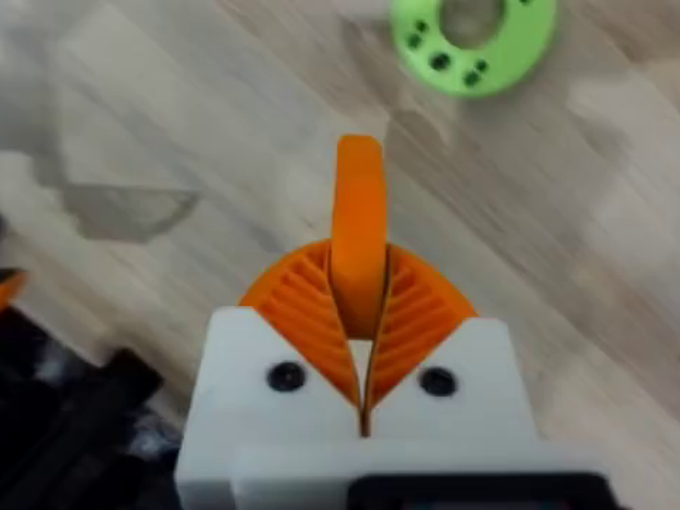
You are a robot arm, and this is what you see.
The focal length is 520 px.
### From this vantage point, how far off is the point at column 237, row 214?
~38.0cm.

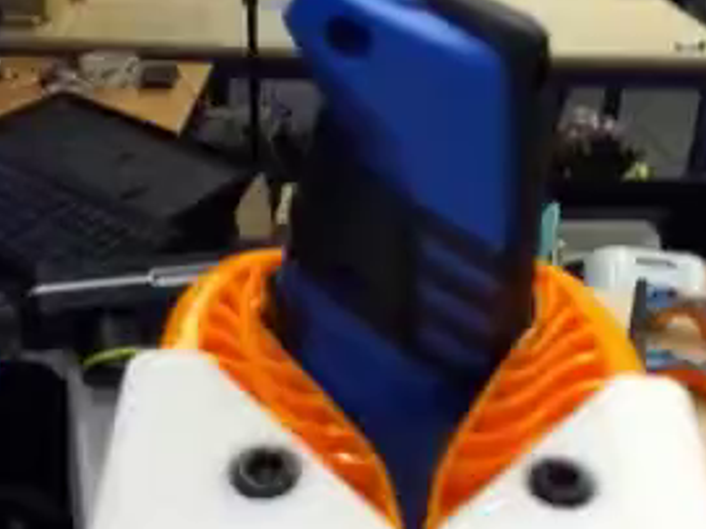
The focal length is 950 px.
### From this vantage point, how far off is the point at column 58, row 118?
~135.5cm.

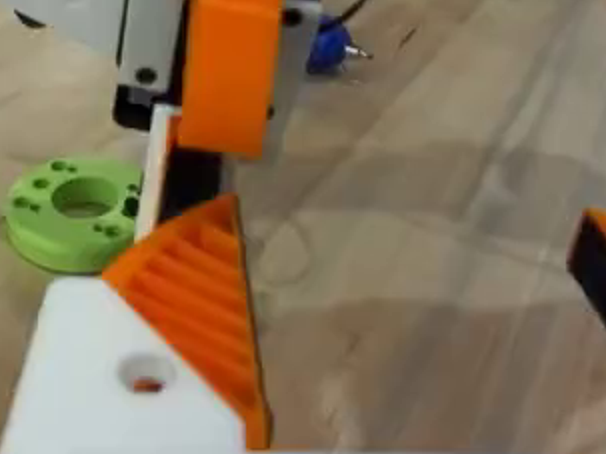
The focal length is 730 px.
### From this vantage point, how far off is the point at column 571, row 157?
~56.5cm.

